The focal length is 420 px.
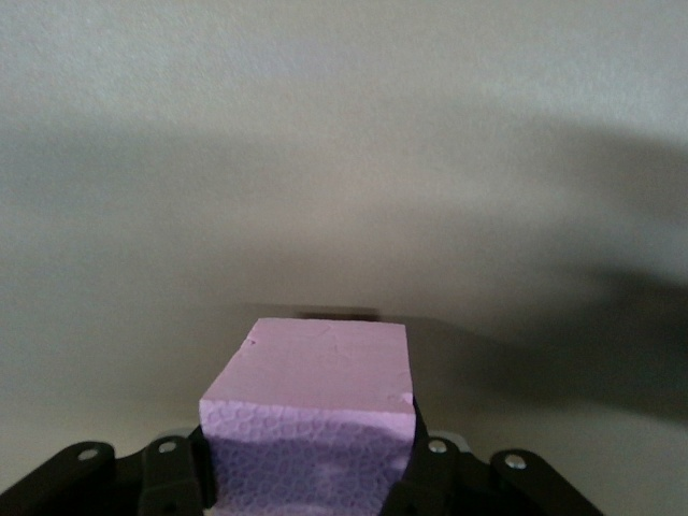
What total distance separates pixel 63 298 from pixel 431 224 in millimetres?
174

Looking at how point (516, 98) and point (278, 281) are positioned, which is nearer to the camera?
point (516, 98)

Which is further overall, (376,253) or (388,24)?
(376,253)

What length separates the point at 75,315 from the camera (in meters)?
0.20

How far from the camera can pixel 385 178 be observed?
17.5 cm

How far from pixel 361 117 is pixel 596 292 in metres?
0.13

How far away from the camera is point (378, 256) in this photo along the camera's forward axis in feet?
0.61

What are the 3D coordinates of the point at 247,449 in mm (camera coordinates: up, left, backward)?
(-52, 28, -115)

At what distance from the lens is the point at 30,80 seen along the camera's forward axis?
0.17 m

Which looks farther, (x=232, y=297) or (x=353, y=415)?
(x=232, y=297)

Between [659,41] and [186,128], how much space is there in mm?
189

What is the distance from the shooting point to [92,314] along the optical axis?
7.76 inches

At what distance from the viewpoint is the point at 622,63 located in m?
0.16

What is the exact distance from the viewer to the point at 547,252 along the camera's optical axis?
182mm

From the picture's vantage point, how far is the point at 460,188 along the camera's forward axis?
0.576 ft

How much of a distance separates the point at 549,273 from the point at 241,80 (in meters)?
0.15

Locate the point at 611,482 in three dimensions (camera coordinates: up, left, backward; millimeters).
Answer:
(-114, -137, -214)
